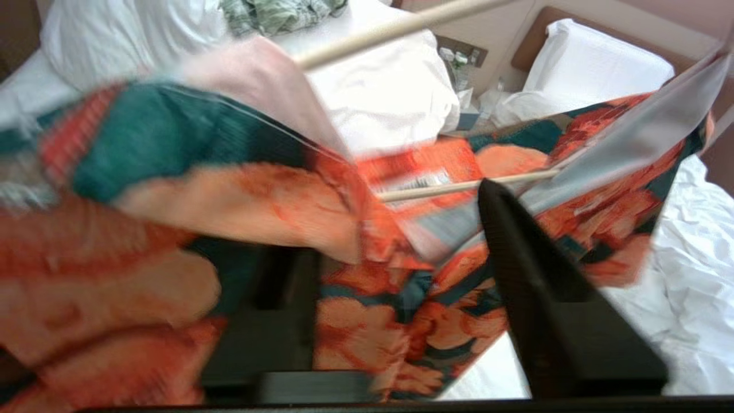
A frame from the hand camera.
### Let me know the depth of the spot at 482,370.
0.74 m.

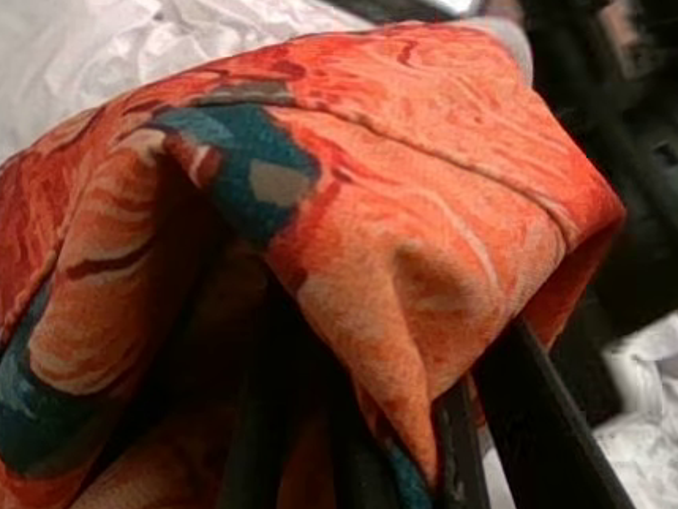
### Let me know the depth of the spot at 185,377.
0.12 m.

